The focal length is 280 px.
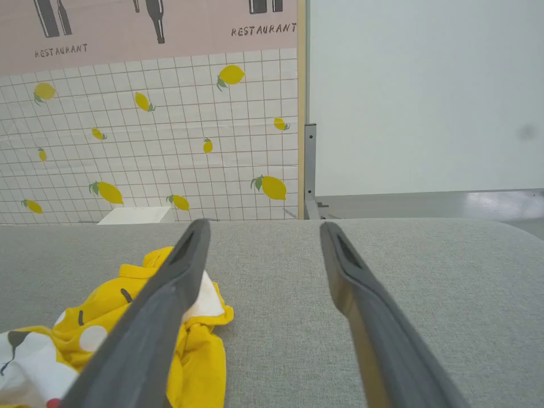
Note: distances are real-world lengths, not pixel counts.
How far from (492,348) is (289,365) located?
17.3 cm

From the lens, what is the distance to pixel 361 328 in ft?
0.24

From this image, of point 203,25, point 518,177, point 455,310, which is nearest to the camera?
point 455,310

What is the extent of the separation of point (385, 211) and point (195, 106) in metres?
0.85

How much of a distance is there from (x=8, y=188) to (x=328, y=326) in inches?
50.73

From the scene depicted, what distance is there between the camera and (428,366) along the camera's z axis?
5.9 cm

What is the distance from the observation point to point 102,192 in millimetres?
980

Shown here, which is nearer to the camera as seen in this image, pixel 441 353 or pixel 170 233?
pixel 441 353

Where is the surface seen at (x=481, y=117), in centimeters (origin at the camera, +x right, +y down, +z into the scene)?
(72.6, -30.2, 99.1)

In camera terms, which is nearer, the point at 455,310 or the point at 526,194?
the point at 455,310

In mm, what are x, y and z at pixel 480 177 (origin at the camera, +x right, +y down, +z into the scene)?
(797, -103, 1100)

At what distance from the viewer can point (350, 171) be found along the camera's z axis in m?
1.11

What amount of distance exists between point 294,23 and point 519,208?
1.16 meters

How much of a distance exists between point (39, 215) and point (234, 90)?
36.12 inches

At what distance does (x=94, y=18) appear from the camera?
722 millimetres

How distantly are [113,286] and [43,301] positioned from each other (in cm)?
15.4

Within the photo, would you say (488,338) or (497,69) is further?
(497,69)

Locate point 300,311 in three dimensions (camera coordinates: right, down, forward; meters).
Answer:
(0.028, 0.104, 0.273)

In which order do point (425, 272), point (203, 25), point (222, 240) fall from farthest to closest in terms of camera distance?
point (203, 25), point (222, 240), point (425, 272)

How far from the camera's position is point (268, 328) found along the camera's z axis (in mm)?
255

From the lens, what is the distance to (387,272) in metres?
0.32

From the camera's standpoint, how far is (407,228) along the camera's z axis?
0.42m

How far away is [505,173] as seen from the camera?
1089mm
